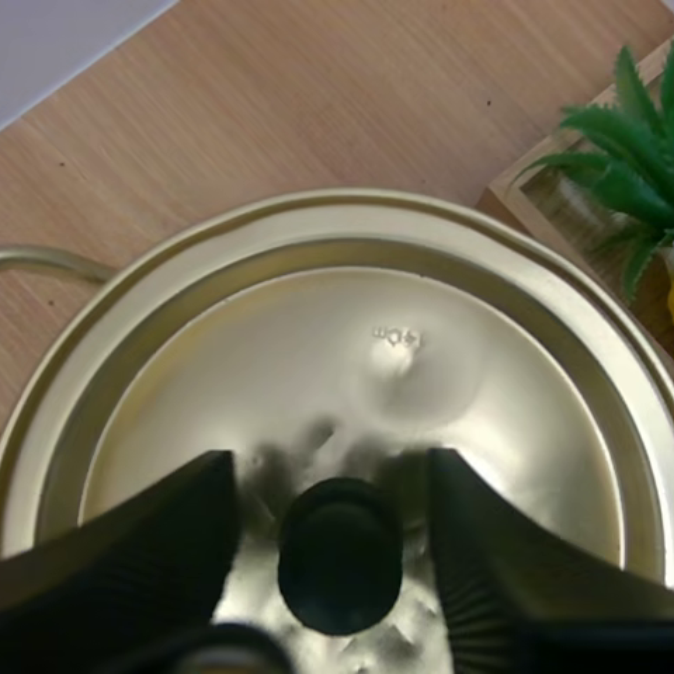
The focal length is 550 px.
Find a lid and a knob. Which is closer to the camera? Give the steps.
Lid: at (395, 353), depth: about 13.6 cm
Knob: at (340, 555), depth: about 9.6 cm
Depths: 9.6 < 13.6
Closer: knob
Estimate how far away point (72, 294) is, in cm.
20.7
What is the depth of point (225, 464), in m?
0.113
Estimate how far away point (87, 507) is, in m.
0.131
